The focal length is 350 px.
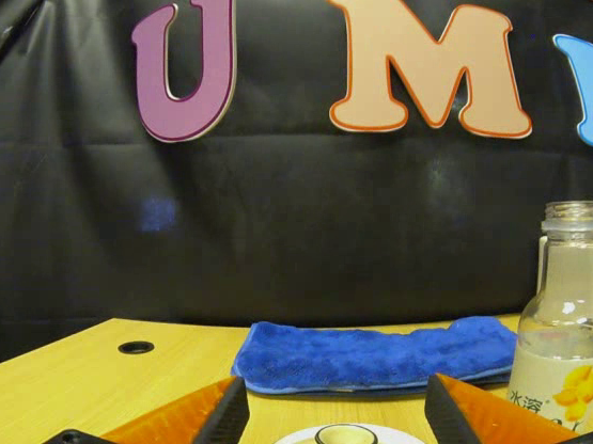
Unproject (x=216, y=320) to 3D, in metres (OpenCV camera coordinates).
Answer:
(-0.137, 0.185, 0.539)

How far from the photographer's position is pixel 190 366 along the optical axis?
0.38 meters

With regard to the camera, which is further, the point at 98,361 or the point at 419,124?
the point at 419,124

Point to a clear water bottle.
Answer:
(568, 328)

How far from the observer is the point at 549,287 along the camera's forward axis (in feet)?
0.48

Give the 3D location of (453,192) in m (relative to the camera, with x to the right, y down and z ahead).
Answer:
(0.239, -0.054, 0.482)

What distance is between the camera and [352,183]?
497 mm

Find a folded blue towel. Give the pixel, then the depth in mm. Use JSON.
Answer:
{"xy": [377, 358], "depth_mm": 303}

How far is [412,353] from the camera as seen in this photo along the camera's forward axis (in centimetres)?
30.6

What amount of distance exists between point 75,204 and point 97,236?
0.281 ft

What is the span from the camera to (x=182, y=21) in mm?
495

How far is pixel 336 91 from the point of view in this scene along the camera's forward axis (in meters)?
0.48

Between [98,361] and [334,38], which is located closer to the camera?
[98,361]

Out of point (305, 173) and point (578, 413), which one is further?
point (305, 173)

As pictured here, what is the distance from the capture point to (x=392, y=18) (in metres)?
0.46

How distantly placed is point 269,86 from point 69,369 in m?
0.53

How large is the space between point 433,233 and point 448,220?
0.03 m

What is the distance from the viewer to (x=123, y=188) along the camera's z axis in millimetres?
533

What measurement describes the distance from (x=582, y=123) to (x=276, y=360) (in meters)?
0.66
